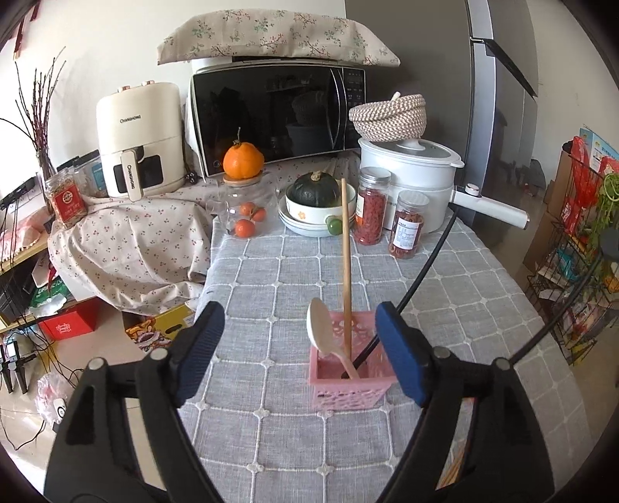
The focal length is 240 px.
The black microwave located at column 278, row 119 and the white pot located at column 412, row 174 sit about 32.3 cm from each other.
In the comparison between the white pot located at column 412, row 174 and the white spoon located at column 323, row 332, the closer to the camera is the white spoon.
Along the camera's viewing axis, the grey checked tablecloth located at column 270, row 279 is 39.3 cm out.
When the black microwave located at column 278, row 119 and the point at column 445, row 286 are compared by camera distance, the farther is the black microwave located at column 278, row 119.
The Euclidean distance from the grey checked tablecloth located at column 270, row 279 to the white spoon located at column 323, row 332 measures 22.2 cm.
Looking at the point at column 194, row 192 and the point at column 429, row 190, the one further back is the point at column 194, row 192.
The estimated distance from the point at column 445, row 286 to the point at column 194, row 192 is 56.7 cm.
